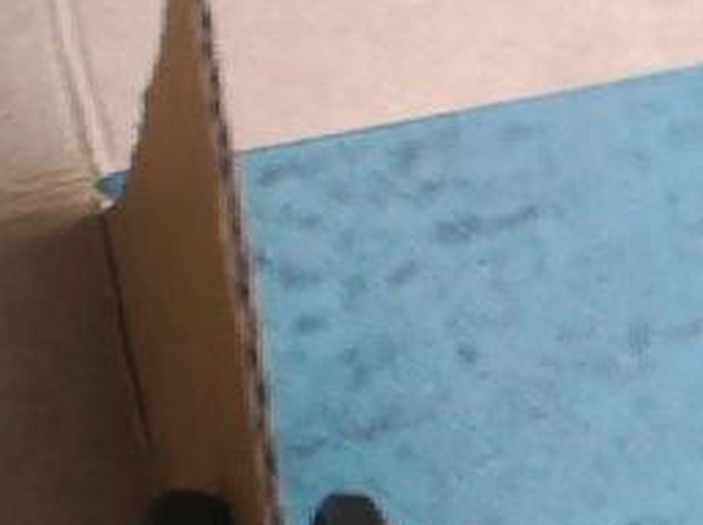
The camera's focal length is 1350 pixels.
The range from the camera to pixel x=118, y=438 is 174 mm.
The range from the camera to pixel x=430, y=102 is 185 mm.
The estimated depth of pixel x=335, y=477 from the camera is 184 mm.
